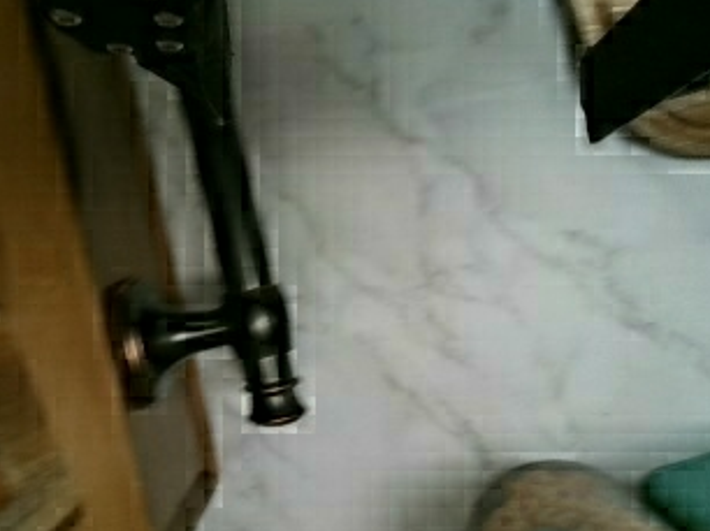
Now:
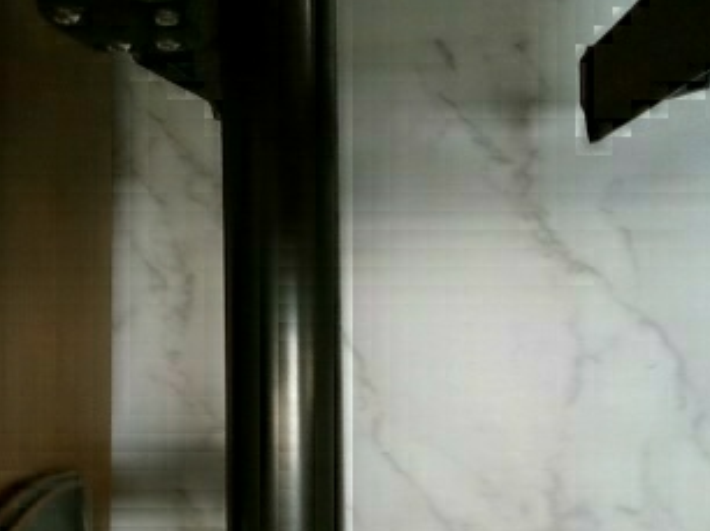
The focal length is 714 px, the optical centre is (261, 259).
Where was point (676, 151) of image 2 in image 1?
[453, 62]
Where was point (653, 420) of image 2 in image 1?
[468, 214]
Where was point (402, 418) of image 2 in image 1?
[333, 244]
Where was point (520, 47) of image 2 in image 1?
[356, 22]
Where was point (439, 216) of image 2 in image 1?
[331, 127]
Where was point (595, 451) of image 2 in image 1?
[440, 238]
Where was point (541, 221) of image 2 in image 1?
[387, 117]
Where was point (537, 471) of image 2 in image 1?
[411, 256]
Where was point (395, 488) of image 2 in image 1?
[337, 282]
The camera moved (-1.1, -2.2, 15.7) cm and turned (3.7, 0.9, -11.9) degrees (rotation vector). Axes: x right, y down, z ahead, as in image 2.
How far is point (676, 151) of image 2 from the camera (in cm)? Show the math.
In image 1: (453, 62)
Lens distortion: small
With the camera's turn undone = (453, 62) rotated by (-3.7, -0.9, 11.9) degrees = (470, 153)
Parallax in x = 470 - 676 = -206 px
Pixels from centre = 470 - 261 = 209 px
Depth = (focal length * move right - pixels from centre * move ahead) / parallax = (714 * (-1.1) - 209 * 15.7) / (-206) = (-785.4 - 3281.3) / (-206) = -4066.7 / (-206) = 19.7 cm
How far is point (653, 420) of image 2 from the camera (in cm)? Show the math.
In image 1: (468, 214)
Lens distortion: small
With the camera's turn undone = (468, 214) rotated by (-3.7, -0.9, 11.9) degrees = (456, 302)
Parallax in x = 456 - 653 = -197 px
Pixels from centre = 456 - 261 = 195 px
Depth = (focal length * move right - pixels from centre * move ahead) / parallax = (714 * (-1.1) - 195 * 15.7) / (-197) = (-785.4 - 3061.5) / (-197) = -3846.9 / (-197) = 19.5 cm
